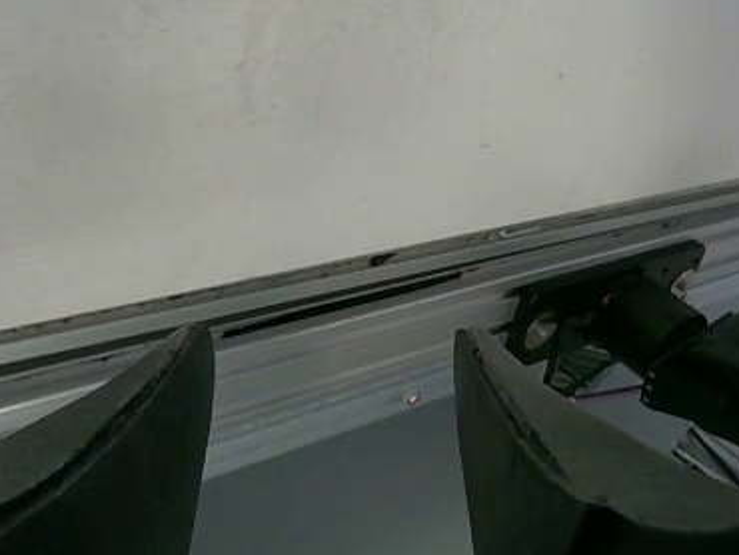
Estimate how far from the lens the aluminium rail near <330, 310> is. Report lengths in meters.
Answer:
0.434
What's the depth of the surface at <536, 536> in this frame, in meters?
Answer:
0.081
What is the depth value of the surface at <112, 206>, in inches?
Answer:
12.4
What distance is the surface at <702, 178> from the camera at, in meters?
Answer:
0.574
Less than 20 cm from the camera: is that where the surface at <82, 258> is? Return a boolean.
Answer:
false
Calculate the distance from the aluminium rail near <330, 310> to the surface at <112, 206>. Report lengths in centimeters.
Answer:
15.2
